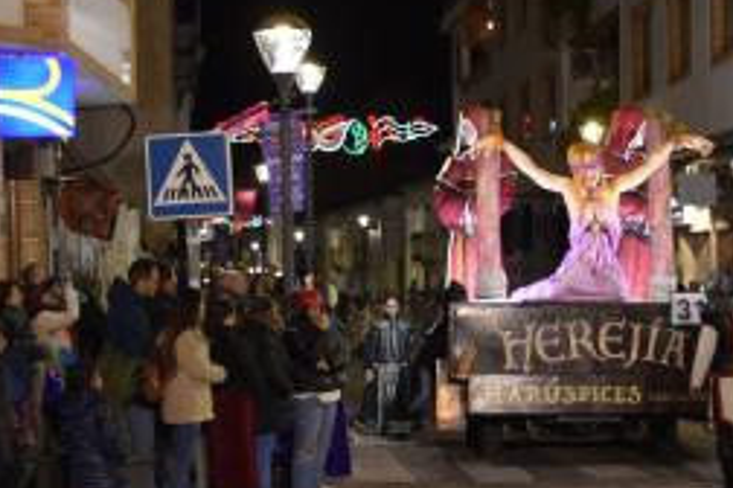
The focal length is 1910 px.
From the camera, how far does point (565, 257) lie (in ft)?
65.2

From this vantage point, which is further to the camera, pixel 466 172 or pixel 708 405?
pixel 466 172

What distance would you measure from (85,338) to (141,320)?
243cm

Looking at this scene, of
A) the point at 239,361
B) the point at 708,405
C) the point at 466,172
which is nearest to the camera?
the point at 239,361

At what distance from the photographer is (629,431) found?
19.2 meters

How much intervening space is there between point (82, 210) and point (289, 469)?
5.88 meters

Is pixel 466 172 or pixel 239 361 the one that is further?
pixel 466 172

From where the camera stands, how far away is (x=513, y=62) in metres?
56.0

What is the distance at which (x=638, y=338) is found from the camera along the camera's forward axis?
1710cm

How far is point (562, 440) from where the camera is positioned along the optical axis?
19610 millimetres

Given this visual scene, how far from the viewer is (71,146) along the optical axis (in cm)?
2139

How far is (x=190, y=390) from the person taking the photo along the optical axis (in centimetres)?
1292

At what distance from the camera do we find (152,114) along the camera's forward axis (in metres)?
34.8

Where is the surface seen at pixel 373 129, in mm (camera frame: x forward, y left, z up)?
(28470, -112, 1704)

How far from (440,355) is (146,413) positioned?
3.59 m

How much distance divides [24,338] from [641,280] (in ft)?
27.6

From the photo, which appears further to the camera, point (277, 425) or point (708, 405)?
point (708, 405)

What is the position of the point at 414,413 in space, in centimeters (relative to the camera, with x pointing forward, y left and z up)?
(2133, -54, -191)

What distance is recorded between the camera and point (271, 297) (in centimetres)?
1593

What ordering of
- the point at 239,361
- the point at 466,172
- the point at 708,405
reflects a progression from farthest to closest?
the point at 466,172 → the point at 708,405 → the point at 239,361

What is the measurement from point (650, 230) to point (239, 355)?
7.14 metres

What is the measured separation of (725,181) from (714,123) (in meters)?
1.24

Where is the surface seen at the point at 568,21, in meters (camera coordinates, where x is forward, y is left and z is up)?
(46.58, -4.93, 5.42)
